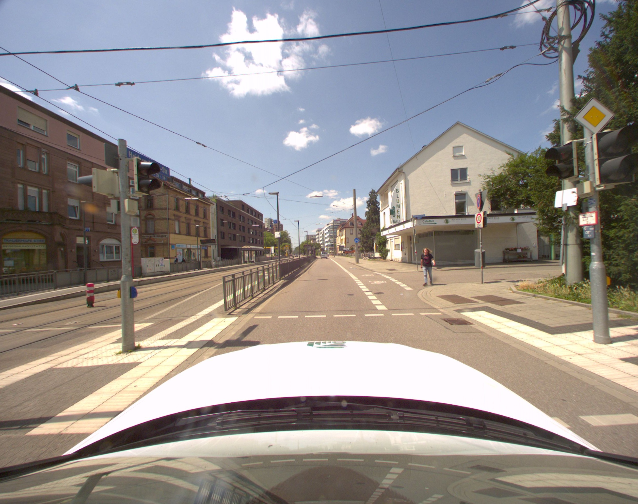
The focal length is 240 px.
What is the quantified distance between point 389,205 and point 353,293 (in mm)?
24674

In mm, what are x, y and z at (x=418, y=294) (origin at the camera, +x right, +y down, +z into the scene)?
(3288, 1490, 8257)

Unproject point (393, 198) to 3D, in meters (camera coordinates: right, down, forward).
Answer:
(7.55, -5.46, 25.59)

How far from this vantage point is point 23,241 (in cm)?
1817

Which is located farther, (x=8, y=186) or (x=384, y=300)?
(x=8, y=186)

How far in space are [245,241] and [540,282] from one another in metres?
70.1

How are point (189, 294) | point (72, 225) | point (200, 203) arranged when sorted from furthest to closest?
point (200, 203) > point (72, 225) > point (189, 294)

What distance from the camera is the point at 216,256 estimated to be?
51.9 meters

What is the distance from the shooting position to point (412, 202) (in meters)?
25.0

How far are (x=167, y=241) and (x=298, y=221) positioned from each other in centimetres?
2424

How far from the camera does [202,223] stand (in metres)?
46.2

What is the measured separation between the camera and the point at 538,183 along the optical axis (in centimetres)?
715

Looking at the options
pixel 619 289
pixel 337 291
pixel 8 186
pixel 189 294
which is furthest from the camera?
pixel 8 186

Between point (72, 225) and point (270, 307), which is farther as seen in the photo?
point (72, 225)

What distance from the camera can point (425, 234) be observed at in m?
24.6

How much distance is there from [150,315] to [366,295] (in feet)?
20.8

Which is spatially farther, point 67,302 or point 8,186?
point 8,186

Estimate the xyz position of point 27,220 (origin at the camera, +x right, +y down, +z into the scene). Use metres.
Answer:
(-22.55, -2.23, 18.17)

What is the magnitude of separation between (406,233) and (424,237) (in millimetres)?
1773

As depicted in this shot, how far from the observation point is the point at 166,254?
118 ft

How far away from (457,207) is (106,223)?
3876cm

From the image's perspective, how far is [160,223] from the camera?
36.0m

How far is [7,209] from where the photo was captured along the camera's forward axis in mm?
17468
